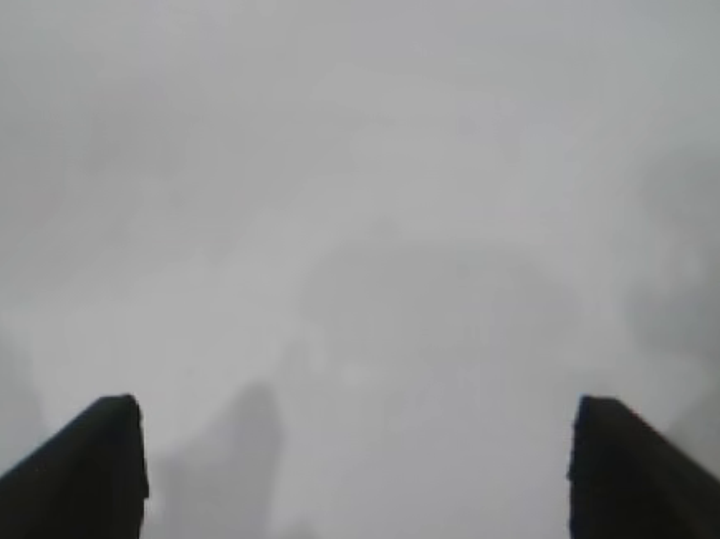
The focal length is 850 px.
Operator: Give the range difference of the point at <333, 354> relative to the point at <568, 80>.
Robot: Around -0.07 meters.
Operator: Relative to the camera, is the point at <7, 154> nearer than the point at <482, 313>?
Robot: Yes.
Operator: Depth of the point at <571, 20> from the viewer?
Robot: Around 0.35 meters.
